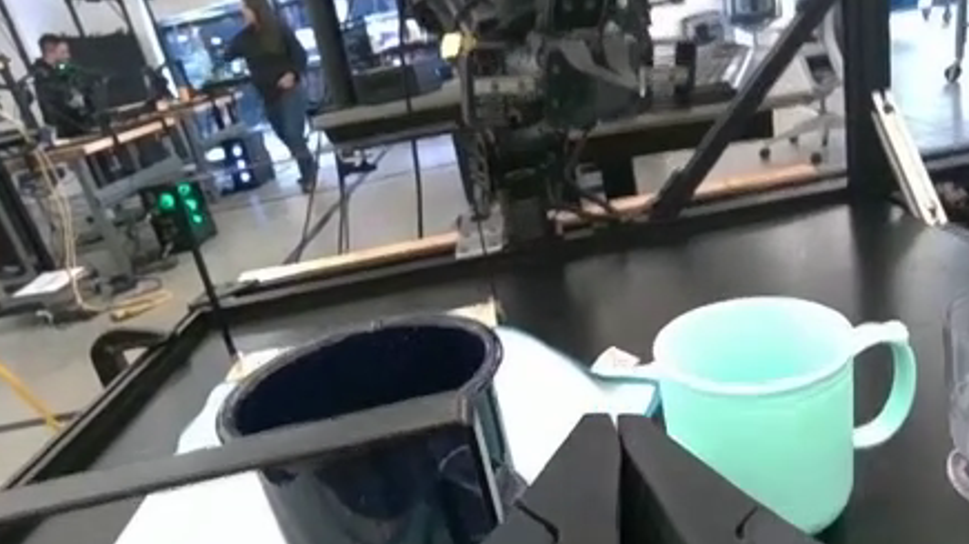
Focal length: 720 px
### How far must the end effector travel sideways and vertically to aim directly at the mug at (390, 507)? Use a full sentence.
To line the gripper up with the mug at (390, 507), it should move 6 cm left and 7 cm down.

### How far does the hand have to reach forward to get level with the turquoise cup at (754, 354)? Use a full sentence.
Along the gripper's pointing direction, the turquoise cup at (754, 354) lies ahead of the fingertips by 23 cm.

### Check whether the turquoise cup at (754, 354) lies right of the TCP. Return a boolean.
True

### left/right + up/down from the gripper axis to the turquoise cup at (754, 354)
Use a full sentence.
Aligning the claw with the turquoise cup at (754, 354) in gripper coordinates takes 9 cm right and 8 cm down.

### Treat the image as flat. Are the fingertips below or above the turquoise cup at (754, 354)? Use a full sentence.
In the image, the fingertips are below the turquoise cup at (754, 354).

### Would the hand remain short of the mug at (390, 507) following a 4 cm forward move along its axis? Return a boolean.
True

